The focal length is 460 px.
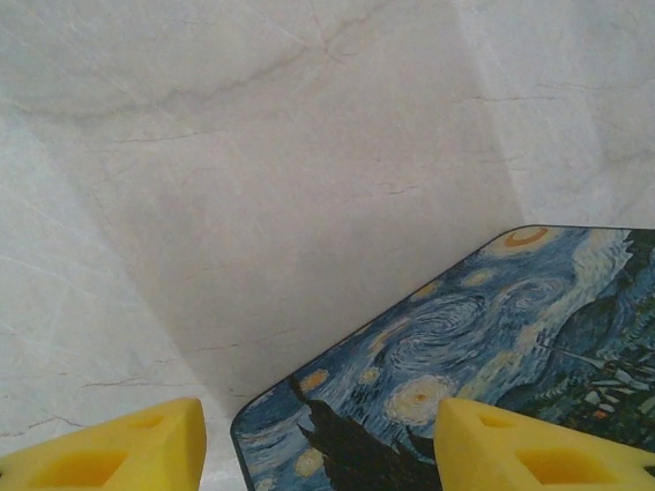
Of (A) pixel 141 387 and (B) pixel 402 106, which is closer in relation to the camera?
(A) pixel 141 387

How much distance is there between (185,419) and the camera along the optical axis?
0.261 feet

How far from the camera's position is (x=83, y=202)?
0.173m

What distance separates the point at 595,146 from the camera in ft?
0.842

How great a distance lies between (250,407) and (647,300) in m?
0.150

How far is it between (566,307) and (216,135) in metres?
0.144

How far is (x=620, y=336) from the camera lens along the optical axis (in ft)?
0.388

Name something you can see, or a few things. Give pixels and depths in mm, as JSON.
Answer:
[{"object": "box", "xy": [496, 354], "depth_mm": 131}]

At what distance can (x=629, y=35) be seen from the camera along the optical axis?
0.261 meters

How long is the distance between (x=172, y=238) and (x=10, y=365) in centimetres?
7.7

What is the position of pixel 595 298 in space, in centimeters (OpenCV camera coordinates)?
(7.9, 1.6, 13.4)

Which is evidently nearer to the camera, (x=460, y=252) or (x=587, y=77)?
(x=460, y=252)

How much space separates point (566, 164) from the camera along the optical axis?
9.86 inches

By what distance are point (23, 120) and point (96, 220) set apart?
44mm

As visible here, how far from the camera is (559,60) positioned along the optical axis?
0.246 meters

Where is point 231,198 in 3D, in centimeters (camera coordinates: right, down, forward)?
(-4.1, -2.0, 19.2)

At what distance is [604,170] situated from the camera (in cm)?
26.0

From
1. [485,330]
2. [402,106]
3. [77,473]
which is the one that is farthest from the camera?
[402,106]
